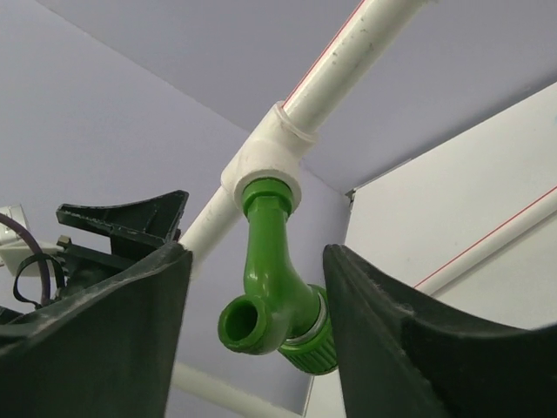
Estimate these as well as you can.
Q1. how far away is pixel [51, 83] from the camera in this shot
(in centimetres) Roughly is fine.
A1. Its depth is about 67 centimetres.

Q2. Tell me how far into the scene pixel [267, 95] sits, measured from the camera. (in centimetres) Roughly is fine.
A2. I'd estimate 77 centimetres.

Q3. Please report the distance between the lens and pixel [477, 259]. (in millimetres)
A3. Approximately 515 millimetres.

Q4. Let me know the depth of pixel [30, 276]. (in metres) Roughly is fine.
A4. 0.32 metres from the camera.

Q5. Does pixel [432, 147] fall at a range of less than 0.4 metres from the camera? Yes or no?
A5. no

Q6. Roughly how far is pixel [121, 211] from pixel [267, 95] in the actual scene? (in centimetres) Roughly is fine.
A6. I'd say 50 centimetres.

